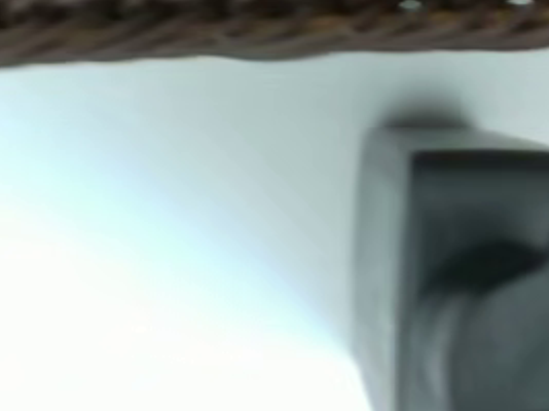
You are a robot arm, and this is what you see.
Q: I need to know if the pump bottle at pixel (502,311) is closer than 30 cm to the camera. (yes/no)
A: Yes
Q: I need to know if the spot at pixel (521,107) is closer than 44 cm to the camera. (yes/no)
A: Yes
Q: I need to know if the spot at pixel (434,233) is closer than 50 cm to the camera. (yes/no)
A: Yes
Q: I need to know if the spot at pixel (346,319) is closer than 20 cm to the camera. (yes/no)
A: No
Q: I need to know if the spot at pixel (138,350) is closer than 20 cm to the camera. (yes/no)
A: No
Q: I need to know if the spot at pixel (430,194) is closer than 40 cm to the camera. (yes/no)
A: Yes
